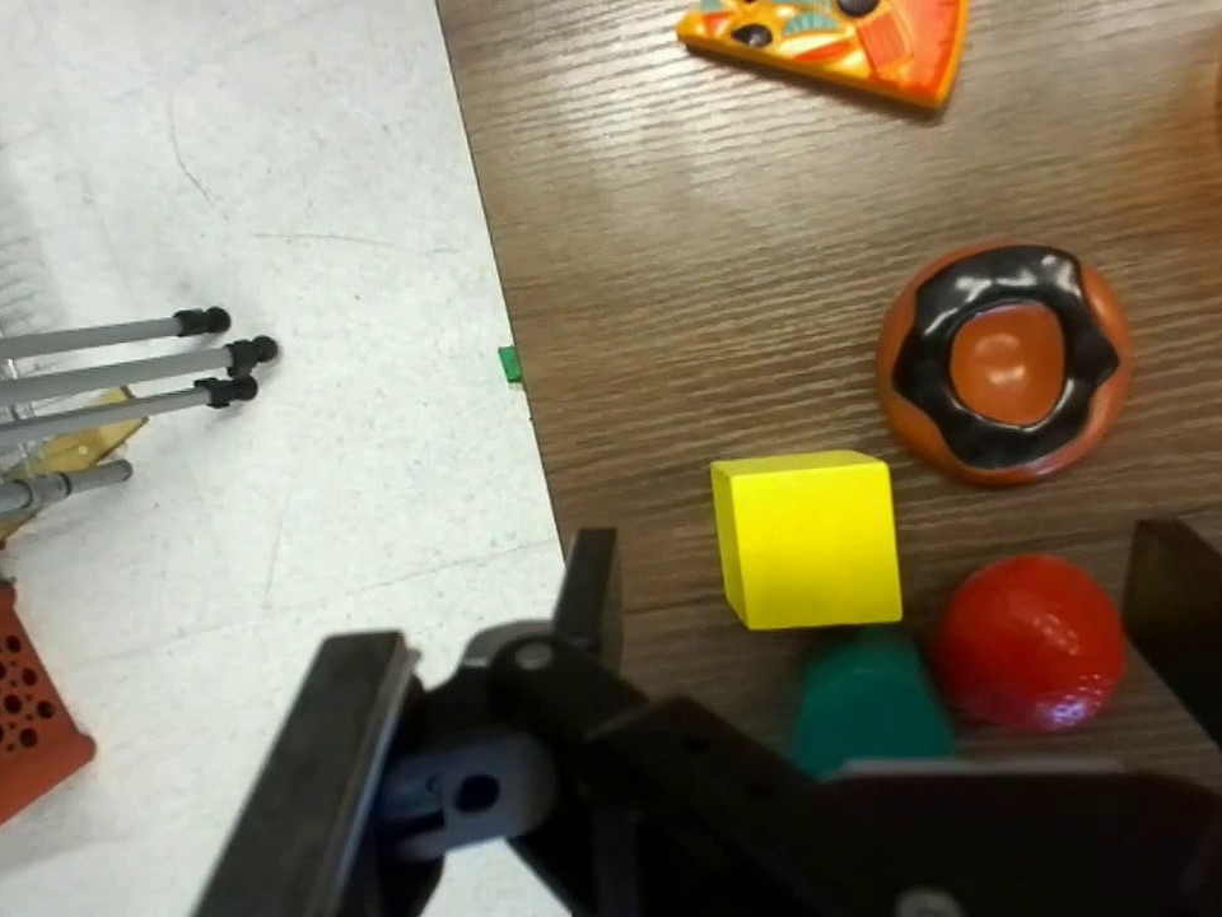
Moving your eyes downward from the top of the picture, which do you hit first: the red ball or the chocolate-topped doughnut? The chocolate-topped doughnut
Reading the image from its top edge downward, does the red ball come before the chocolate-topped doughnut? No
If you stood in front of the camera looking at it, would the red ball be on your right? No
